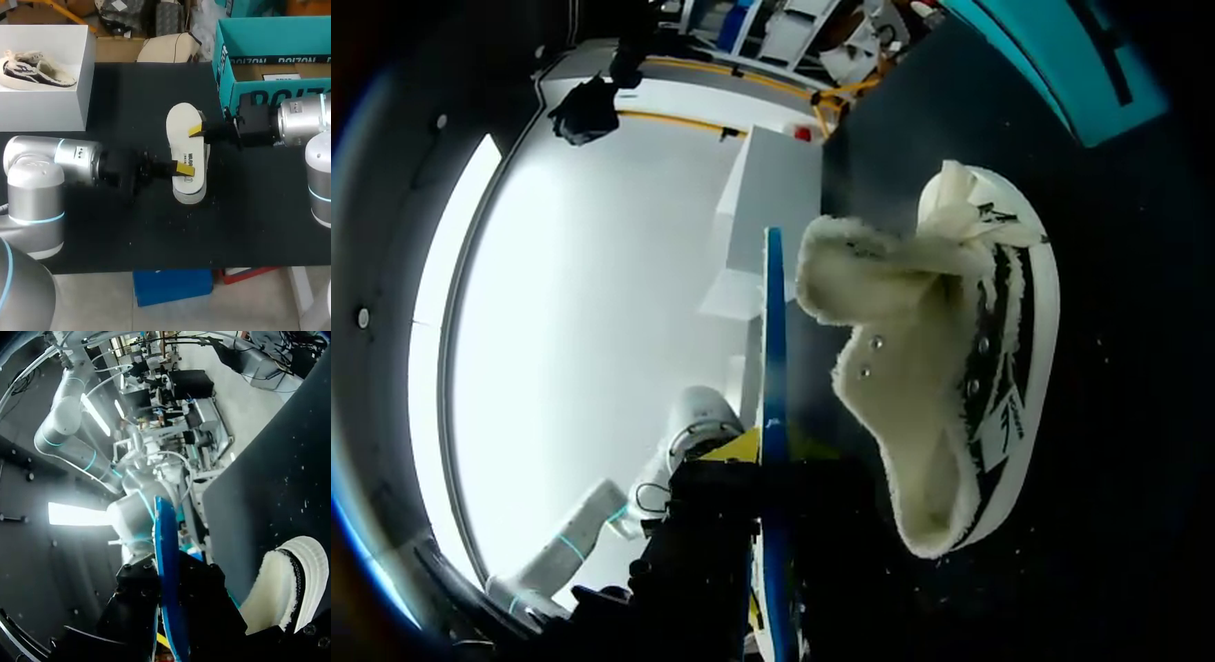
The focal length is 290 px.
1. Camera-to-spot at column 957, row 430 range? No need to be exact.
around 10 cm
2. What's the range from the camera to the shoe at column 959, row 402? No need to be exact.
around 10 cm
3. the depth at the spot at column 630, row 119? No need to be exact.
around 149 cm
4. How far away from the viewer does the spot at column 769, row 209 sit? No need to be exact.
around 42 cm
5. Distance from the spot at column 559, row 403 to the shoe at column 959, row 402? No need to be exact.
around 178 cm
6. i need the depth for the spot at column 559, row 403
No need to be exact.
around 127 cm
